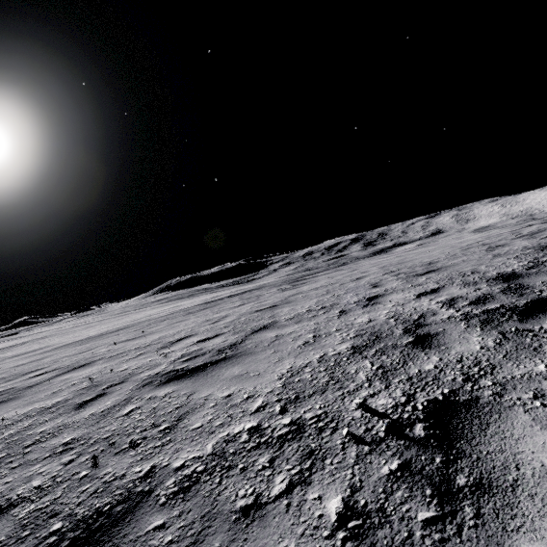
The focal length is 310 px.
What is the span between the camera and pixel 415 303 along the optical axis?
15.3 feet

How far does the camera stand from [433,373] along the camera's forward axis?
2.48 metres

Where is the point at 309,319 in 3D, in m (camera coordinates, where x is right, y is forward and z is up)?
(0.64, 5.49, -0.82)

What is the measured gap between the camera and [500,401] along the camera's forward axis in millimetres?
1941

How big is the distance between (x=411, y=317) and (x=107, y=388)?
4285 mm

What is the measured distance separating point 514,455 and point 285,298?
800cm

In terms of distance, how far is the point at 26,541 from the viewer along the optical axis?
6.09 feet

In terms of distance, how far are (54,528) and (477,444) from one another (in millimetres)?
2486

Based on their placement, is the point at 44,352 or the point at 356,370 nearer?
the point at 356,370

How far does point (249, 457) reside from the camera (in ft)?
6.76

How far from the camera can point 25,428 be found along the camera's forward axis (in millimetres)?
3713

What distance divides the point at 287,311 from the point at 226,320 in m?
1.86

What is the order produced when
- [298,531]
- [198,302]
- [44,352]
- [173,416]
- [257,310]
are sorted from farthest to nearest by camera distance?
[198,302] > [44,352] > [257,310] > [173,416] > [298,531]

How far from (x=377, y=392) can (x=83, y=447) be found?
8.64ft

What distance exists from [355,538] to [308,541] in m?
0.21

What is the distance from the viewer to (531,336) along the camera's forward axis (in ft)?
8.66

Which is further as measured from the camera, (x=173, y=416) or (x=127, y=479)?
(x=173, y=416)

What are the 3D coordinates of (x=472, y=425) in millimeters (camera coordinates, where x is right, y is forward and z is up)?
(1155, 1804, -883)

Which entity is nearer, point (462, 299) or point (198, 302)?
point (462, 299)

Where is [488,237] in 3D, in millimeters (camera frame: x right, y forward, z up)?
(9357, 13260, 1542)

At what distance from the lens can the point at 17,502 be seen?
7.45ft

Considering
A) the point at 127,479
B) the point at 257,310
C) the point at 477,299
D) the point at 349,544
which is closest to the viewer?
the point at 349,544

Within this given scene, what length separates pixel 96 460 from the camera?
2.54 metres
